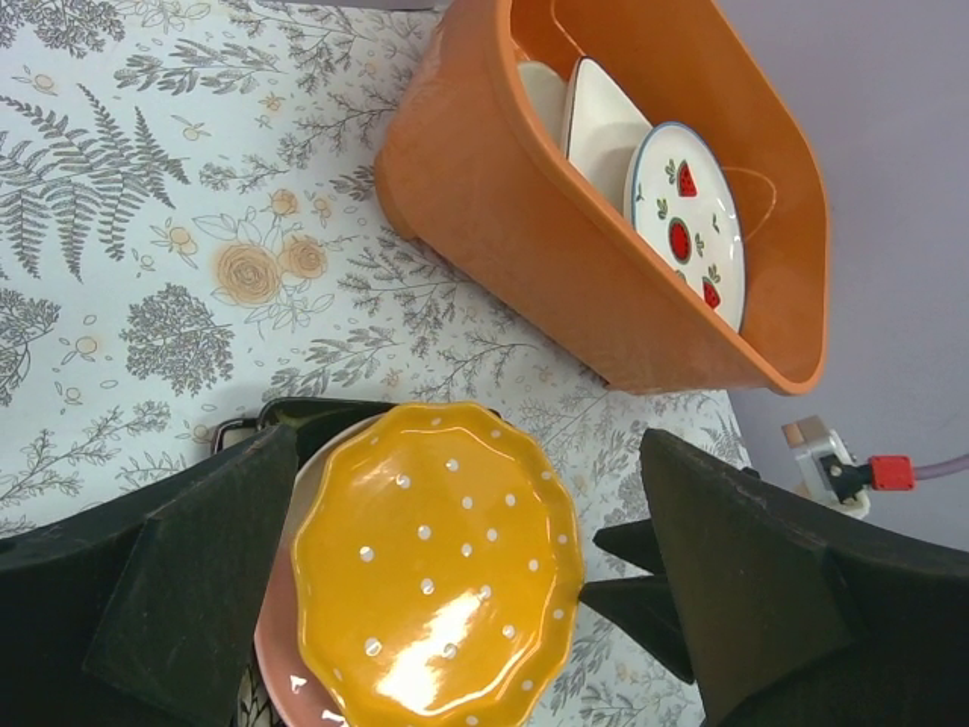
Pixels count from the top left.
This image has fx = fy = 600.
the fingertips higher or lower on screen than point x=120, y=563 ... Higher.
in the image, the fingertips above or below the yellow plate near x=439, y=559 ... Above.
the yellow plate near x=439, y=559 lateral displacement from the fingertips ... Left: 2cm.
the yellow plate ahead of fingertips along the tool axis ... 6cm.
